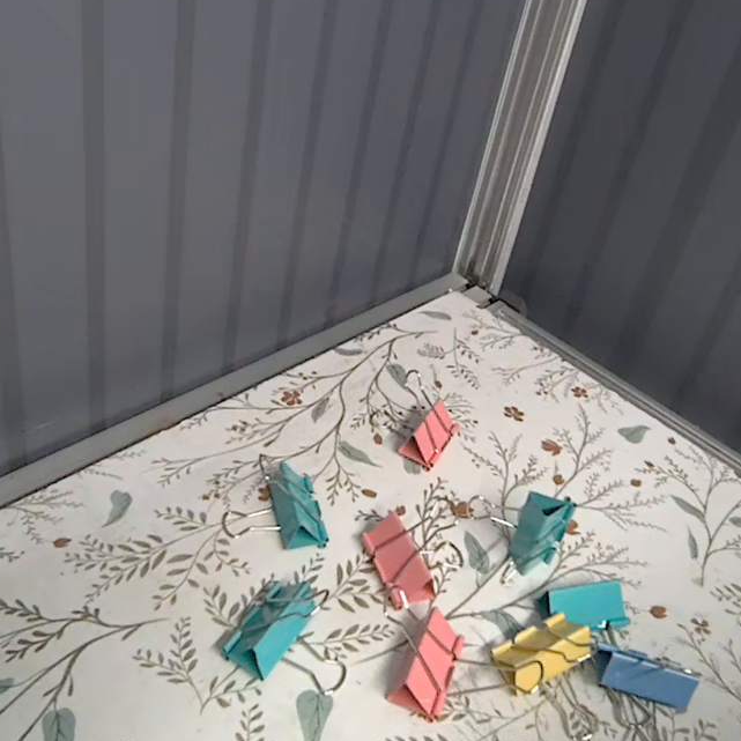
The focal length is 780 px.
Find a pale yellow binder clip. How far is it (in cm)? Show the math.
Pixel: (550, 645)
Edges: (505, 673), (587, 627)
Apparent size = √((587 − 505)² + (673 − 627)²) = 94 px
Actual size ≈ 5.2 cm
Distance from the camera = focal length × actual size / apparent size = 780 × 5.2 / 94 = 43.1 cm
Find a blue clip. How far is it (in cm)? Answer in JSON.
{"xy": [273, 627], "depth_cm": 39.9}
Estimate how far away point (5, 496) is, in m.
0.470
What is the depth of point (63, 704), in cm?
36.5
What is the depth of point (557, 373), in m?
0.653
